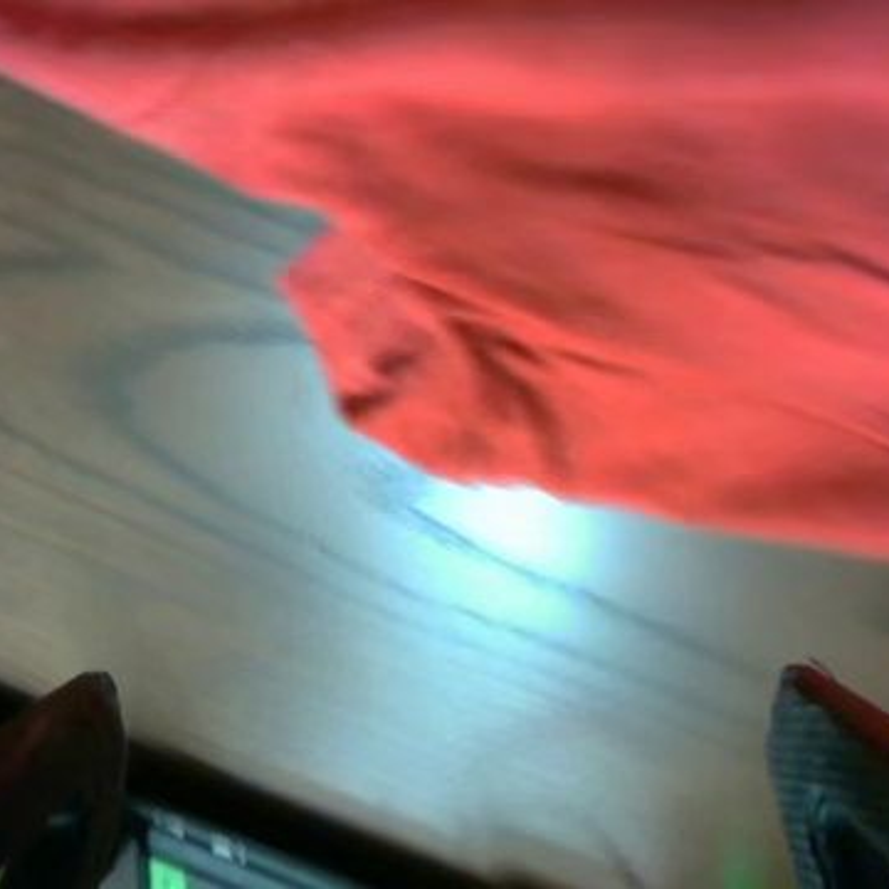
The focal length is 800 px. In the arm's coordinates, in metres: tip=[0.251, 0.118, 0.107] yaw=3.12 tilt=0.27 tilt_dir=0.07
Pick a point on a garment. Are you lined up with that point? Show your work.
Garment: pixel (769, 272)
Going straight down, the gripper lands at: (568, 383)
Gap right in the image ≈ 0.041 m
Gap up in the image ≈ 0.031 m
Image right, in the arm's axes = (cos(yaw), sin(yaw)) = (cos(3.12), sin(3.12)) = (-1.000, 0.022)
Image up, in the arm's axes = (-sin(yaw), cos(yaw)) = (-0.022, -1.000)
Move = gap right × image right + gap up × image up = 0.041 × (-1.000, 0.022) + 0.031 × (-0.022, -1.000) = (-0.042, -0.030) m
New position = tip + move = (0.251, 0.118) + (-0.042, -0.030) = (0.209, 0.088) m
Distance to move = √((-0.042)² + (-0.030)²) = 0.052 m
Lined up (within 0.02 m)? 0.052 ≥ 0.02, so no
